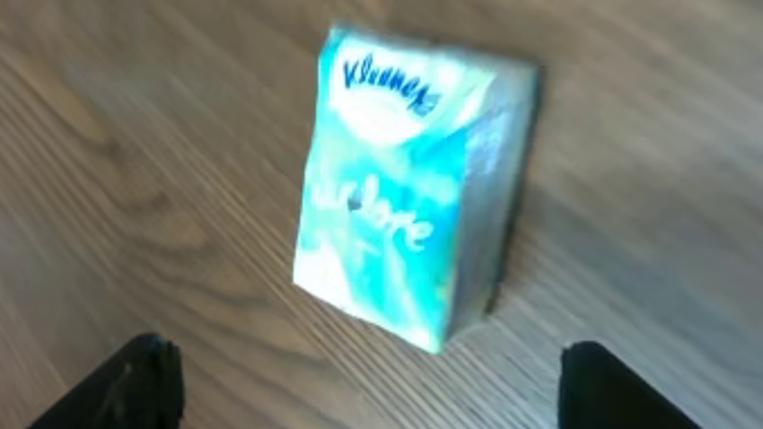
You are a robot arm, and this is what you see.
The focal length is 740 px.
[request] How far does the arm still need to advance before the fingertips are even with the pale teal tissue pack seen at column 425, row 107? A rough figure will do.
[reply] 3 inches
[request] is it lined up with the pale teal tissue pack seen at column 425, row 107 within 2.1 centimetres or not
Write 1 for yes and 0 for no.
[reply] 1
